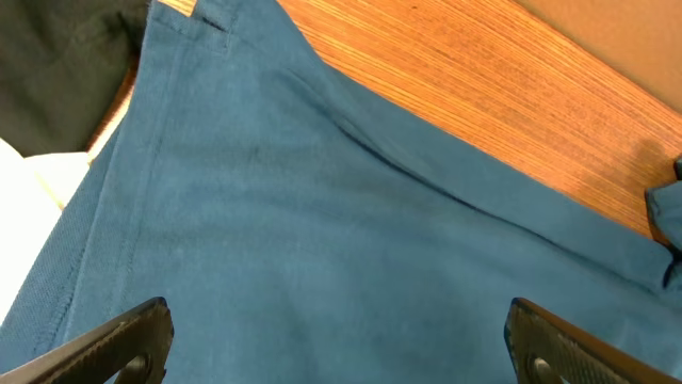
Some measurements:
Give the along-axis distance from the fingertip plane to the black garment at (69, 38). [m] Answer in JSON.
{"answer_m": 0.12}
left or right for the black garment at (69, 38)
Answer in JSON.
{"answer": "left"}
